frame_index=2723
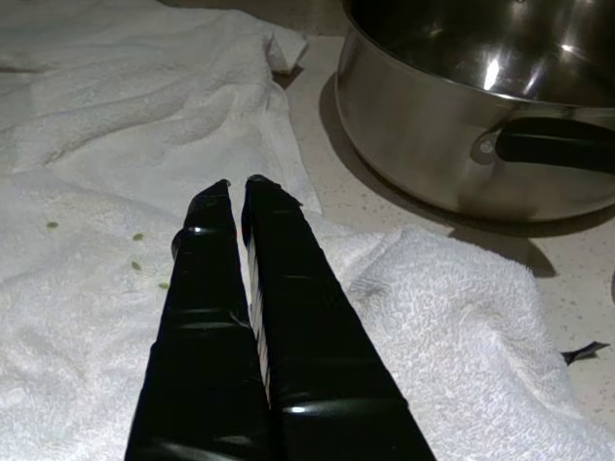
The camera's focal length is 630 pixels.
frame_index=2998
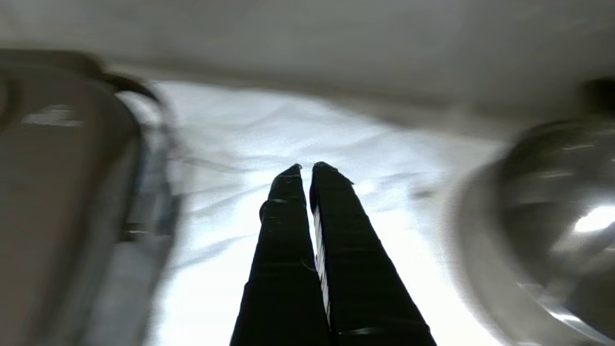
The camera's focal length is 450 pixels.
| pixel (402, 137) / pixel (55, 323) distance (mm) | 424 |
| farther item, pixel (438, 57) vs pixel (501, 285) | pixel (438, 57) |
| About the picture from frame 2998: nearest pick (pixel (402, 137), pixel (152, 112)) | pixel (152, 112) |
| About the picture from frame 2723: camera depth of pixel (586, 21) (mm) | 539 |
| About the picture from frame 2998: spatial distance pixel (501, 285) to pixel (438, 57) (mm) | 272 |
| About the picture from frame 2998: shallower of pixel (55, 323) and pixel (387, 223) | pixel (55, 323) |
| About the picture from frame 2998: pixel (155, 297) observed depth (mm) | 451 |
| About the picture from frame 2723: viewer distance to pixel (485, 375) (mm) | 289 |
